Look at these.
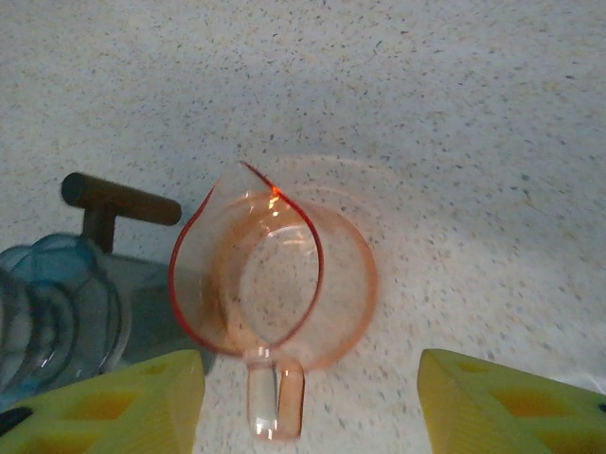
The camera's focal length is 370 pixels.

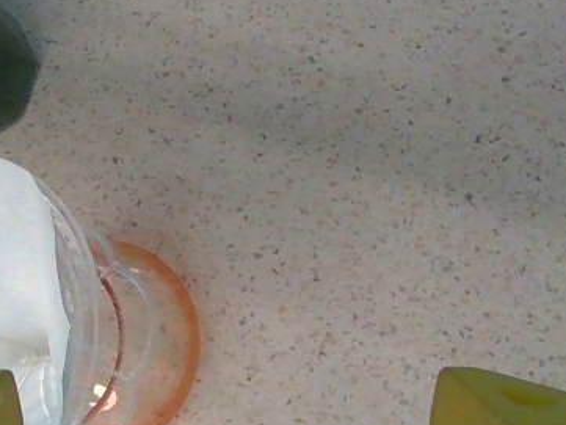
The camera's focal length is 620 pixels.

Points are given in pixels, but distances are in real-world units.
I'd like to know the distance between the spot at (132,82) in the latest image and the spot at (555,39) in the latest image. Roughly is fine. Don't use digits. Twenty-three centimetres.
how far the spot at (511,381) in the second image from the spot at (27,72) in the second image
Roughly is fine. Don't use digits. Thirty-three centimetres.
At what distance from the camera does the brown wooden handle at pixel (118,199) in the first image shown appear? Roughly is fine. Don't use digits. Twenty-two centimetres.
